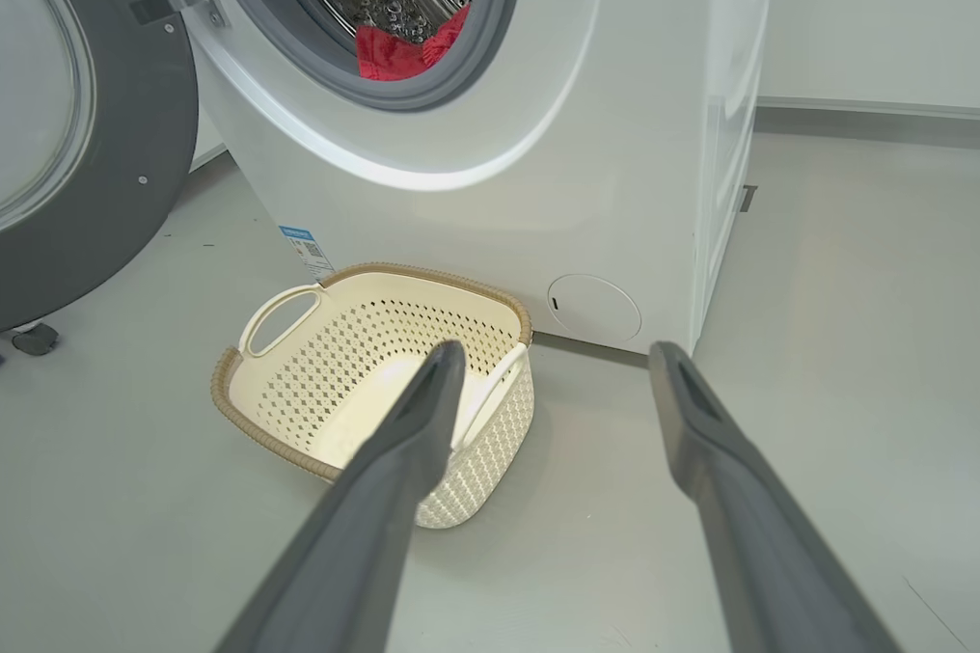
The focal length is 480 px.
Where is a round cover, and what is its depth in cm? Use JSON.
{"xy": [595, 307], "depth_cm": 49.2}
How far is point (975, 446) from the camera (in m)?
0.405
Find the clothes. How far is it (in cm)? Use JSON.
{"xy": [398, 53], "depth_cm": 47.1}
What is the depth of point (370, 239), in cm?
57.1
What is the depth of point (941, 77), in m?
0.676
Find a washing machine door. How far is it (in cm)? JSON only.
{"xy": [144, 159], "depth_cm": 42.7}
